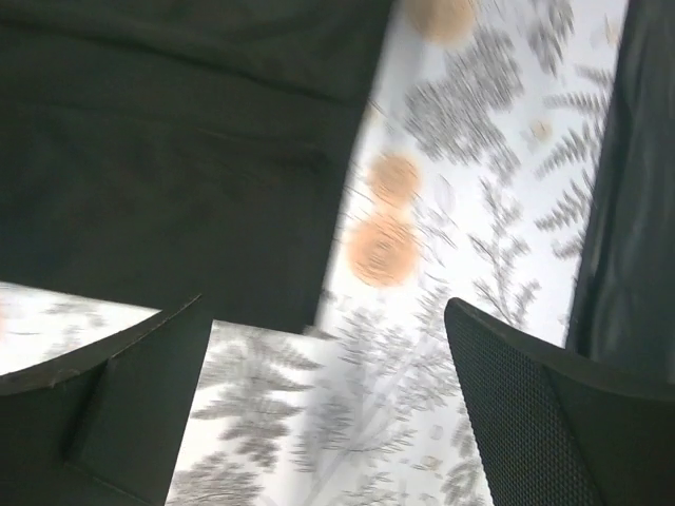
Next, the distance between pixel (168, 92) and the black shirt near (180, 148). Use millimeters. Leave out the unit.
34

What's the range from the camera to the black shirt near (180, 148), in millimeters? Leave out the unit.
232

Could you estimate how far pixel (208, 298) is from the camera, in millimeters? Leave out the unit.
230

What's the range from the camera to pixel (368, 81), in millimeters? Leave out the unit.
238

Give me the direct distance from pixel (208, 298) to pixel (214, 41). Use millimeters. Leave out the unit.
147

